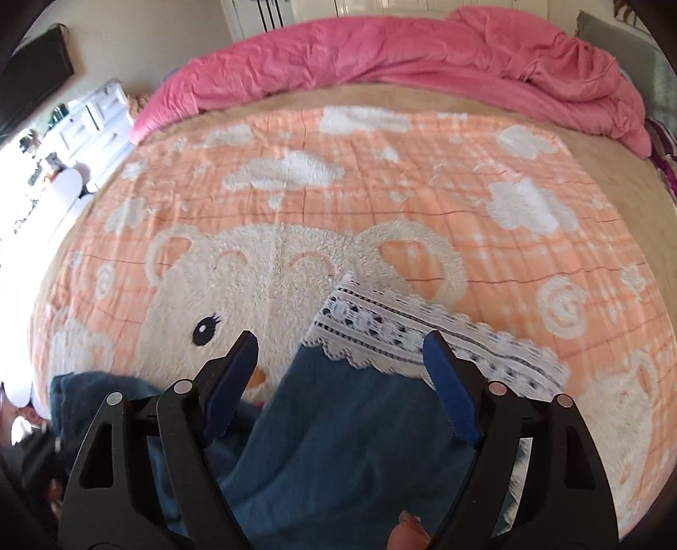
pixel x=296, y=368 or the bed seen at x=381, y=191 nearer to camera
pixel x=296, y=368

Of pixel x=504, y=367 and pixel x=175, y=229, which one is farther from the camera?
pixel x=175, y=229

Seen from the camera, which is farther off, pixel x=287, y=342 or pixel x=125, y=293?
pixel x=125, y=293

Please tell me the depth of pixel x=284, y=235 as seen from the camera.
268 millimetres

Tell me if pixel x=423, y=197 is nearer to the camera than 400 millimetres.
yep

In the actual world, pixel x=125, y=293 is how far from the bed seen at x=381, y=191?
352 millimetres

